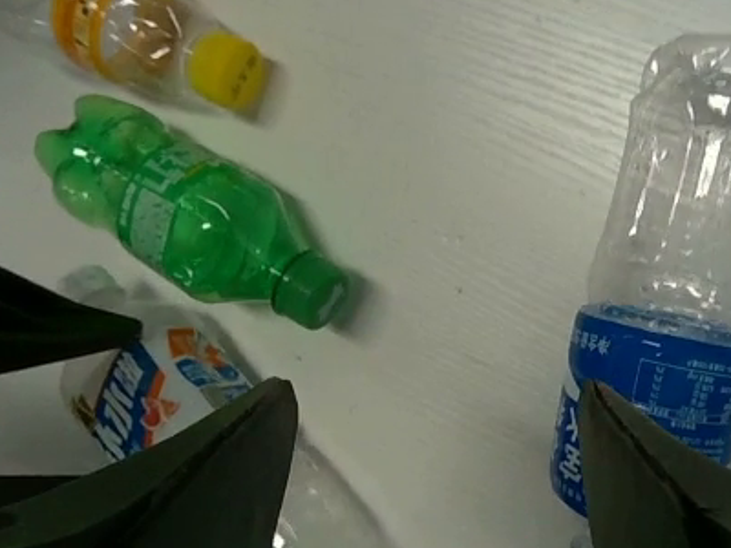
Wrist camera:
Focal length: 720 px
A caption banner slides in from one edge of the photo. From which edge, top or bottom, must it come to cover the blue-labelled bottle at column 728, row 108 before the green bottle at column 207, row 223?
Top
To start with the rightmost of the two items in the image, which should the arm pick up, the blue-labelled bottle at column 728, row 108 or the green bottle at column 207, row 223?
The blue-labelled bottle
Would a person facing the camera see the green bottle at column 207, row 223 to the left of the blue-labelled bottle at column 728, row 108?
No
